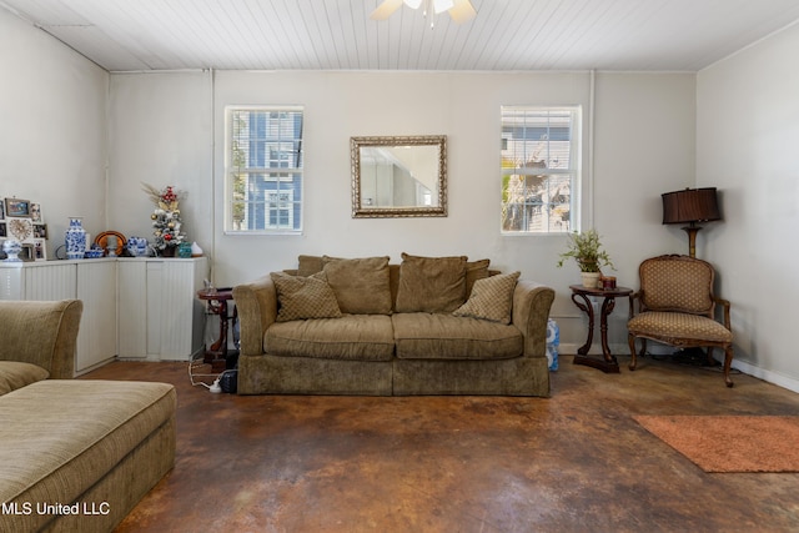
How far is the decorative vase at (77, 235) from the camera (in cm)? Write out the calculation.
Opposite edges: (76, 217), (76, 259)
Real size ≈ 33.3 cm
Apparent size = 259 - 217 = 42 px
Focal length ≈ 400 px
Distance = focal length · real size / apparent size = 400 · 33.3 / 42 = 317.1 cm
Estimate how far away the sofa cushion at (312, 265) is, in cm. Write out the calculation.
Opposite edges: (297, 265), (323, 265)
Real size ≈ 23.2 cm
Apparent size = 323 - 297 = 26 px
Distance = focal length · real size / apparent size = 400 · 23.2 / 26 = 356.9 cm
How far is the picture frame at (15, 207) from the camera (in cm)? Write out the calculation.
Opposite edges: (4, 207), (30, 207)
Real size ≈ 18.3 cm
Apparent size = 30 - 4 = 26 px
Distance = focal length · real size / apparent size = 400 · 18.3 / 26 = 281.5 cm
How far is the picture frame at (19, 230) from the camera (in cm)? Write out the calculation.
Opposite edges: (6, 230), (34, 230)
Real size ≈ 19.9 cm
Apparent size = 34 - 6 = 28 px
Distance = focal length · real size / apparent size = 400 · 19.9 / 28 = 284.3 cm
